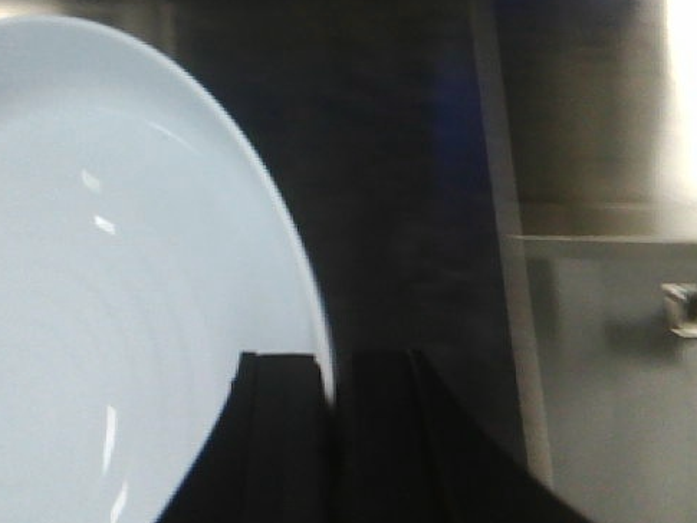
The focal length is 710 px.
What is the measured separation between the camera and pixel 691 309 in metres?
1.036

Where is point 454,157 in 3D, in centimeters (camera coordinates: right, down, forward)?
(4.7, -4.6, 31.9)

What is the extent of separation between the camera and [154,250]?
0.162m

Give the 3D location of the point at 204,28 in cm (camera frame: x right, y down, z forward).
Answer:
(-7.0, -11.4, 34.6)

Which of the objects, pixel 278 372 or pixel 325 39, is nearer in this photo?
pixel 278 372

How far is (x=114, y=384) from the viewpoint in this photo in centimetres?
16.2

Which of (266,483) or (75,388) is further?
(75,388)

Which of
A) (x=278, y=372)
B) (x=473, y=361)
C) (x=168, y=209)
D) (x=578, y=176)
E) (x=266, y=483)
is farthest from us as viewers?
(x=578, y=176)

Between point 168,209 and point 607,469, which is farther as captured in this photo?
point 607,469

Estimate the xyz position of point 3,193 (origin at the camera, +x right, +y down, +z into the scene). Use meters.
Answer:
(-0.085, -0.017, 0.176)

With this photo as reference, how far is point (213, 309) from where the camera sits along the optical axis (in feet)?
0.511

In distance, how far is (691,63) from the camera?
0.828m

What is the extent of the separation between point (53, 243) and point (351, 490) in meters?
0.113

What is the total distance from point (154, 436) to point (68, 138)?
2.86 inches

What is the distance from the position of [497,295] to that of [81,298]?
0.574 ft

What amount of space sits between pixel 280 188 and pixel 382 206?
1.78 inches

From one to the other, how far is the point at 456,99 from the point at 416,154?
0.115ft

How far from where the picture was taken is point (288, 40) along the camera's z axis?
0.343 meters

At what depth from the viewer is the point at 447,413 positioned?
10.0 cm

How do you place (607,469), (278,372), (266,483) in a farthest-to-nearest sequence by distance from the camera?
(607,469)
(278,372)
(266,483)

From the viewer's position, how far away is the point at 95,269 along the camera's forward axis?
0.166m

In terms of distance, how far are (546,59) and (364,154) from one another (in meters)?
0.597

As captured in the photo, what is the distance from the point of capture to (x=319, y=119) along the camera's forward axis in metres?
0.326
